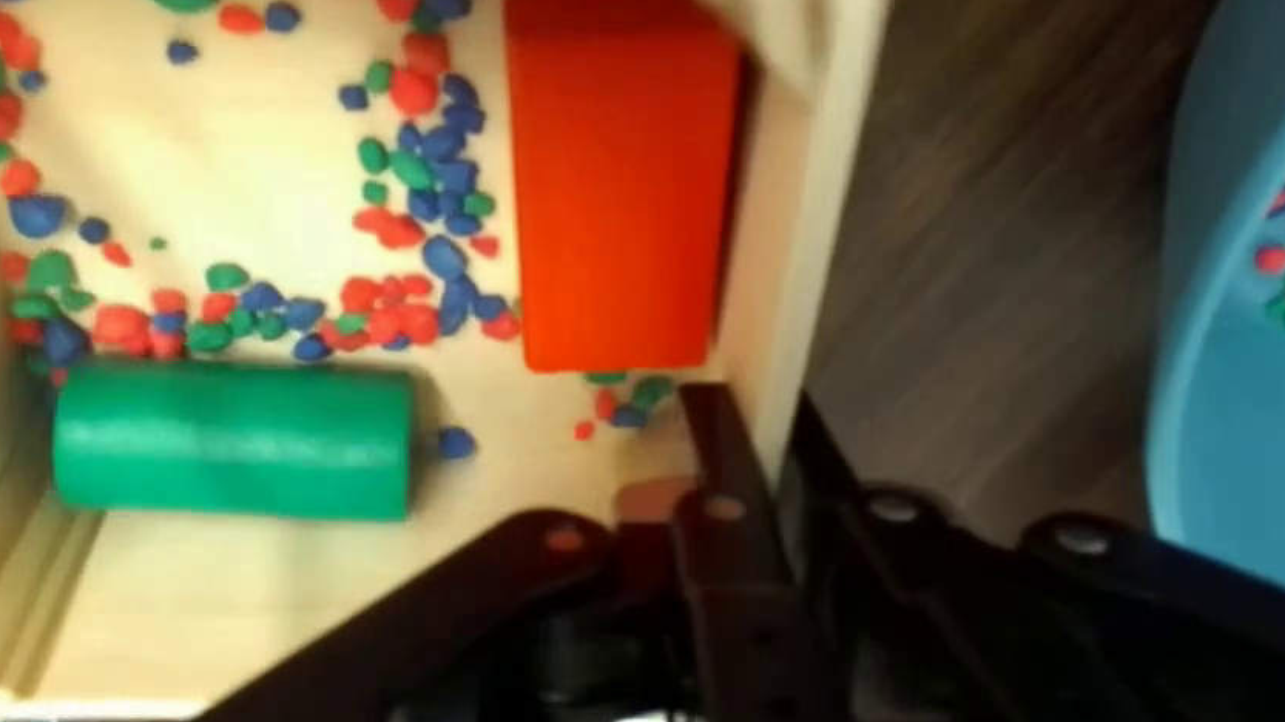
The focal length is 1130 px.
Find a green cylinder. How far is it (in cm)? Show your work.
Pixel: (185, 435)
Endpoints: (54, 431), (409, 446)
Apparent size = √((409 - 54)² + (446 - 431)²) = 355 px
Actual size ≈ 6.1 cm
Depth = focal length · actual size / apparent size = 1130 · 6.1 / 355 = 19.4 cm
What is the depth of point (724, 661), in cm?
9.4
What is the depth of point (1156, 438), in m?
0.139
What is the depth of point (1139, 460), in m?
0.232
